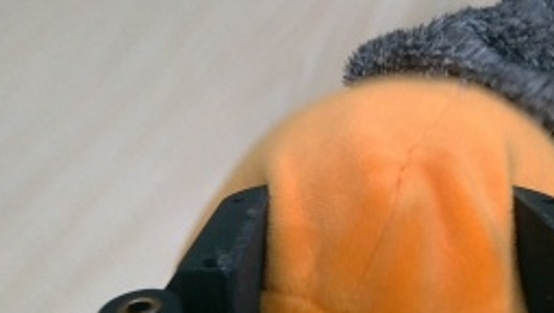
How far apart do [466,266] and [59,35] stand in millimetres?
324

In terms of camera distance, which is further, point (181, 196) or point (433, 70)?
point (181, 196)

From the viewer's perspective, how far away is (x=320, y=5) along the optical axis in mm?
354

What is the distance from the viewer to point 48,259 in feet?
0.694

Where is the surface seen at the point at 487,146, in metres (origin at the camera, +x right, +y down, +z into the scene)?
(0.048, -0.002, 0.102)

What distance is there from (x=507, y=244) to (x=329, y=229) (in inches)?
1.38

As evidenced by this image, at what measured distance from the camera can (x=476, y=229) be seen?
8.5 cm

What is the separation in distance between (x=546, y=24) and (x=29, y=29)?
32.2 cm

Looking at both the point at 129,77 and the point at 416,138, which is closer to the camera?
the point at 416,138

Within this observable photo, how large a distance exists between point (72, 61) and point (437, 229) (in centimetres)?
28.5

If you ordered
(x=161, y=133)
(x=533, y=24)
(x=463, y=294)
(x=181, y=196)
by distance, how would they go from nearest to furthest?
(x=463, y=294) < (x=533, y=24) < (x=181, y=196) < (x=161, y=133)

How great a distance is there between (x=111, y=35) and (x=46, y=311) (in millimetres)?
199

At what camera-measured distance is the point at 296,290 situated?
0.089 meters

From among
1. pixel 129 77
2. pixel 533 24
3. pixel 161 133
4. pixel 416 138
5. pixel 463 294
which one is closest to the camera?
pixel 463 294

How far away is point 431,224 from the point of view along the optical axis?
0.087 metres

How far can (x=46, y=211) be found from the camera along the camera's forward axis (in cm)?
23.1

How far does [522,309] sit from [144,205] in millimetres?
183

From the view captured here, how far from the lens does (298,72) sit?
297mm

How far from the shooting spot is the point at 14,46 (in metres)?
0.331

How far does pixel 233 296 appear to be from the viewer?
2.81 inches

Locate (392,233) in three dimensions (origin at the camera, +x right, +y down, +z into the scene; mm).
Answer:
(22, 15, 87)

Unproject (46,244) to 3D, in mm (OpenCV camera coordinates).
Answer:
(-98, 39, 217)

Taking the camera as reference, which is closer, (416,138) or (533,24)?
(416,138)
